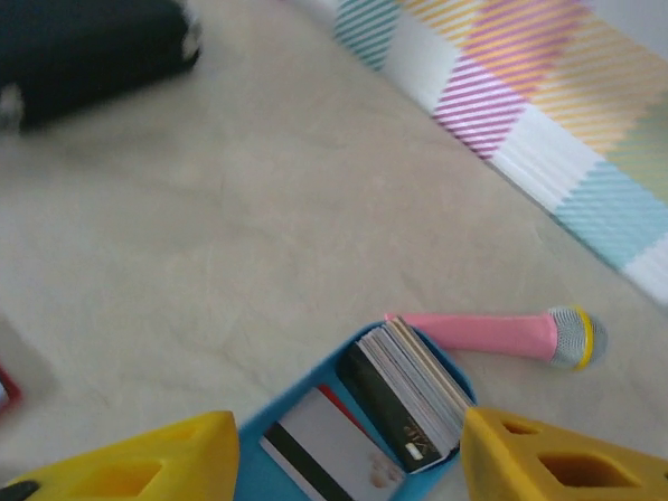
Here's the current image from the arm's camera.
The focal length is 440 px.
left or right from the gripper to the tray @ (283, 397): Left
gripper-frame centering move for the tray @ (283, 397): Left by 4.1 cm; down by 12.7 cm
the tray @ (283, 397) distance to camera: 28.4 cm
